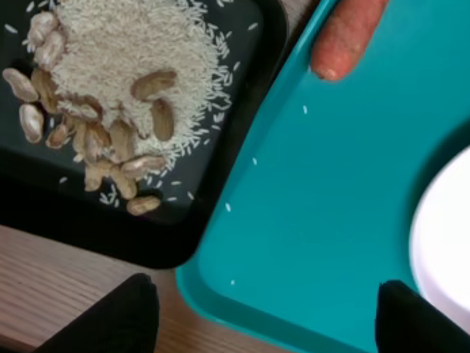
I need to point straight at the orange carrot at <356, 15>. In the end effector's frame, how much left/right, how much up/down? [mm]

50 mm to the right / 26 mm up

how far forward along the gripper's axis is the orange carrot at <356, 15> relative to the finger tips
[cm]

18.7 cm

